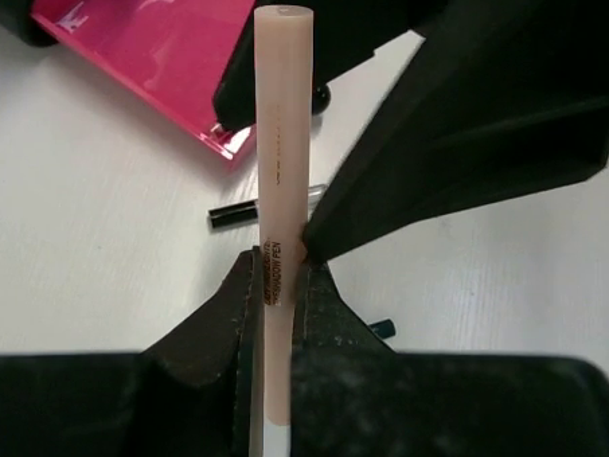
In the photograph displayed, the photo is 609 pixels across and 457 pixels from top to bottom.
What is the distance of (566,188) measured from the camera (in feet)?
1.45

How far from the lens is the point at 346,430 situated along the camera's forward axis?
31mm

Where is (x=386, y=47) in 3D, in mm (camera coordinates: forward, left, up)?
(451, -72, 158)

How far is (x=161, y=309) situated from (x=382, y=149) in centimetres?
28.2

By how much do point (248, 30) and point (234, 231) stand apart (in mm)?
241

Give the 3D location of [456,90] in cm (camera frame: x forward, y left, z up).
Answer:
(11.0, -3.2, 2.9)

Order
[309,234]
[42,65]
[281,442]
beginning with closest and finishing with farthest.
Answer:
1. [281,442]
2. [309,234]
3. [42,65]

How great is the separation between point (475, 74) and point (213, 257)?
0.957ft

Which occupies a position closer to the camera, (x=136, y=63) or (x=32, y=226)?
(x=32, y=226)

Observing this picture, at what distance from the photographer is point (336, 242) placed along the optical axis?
0.13 meters

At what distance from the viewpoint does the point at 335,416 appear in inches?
1.26

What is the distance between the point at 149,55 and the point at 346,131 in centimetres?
16.4

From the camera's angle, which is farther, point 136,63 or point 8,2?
point 136,63

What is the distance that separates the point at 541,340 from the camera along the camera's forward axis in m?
0.40

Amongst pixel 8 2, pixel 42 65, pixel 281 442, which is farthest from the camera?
pixel 42 65

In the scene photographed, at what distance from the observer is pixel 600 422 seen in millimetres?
32

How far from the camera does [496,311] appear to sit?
0.40m

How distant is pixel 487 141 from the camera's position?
130mm

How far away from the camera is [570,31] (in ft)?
0.39

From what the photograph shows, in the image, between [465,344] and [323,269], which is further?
[465,344]

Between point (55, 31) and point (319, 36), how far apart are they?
0.886 ft

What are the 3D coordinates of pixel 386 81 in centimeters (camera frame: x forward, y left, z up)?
(44.2, -7.0, 12.6)

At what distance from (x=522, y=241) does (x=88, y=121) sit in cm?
34.9
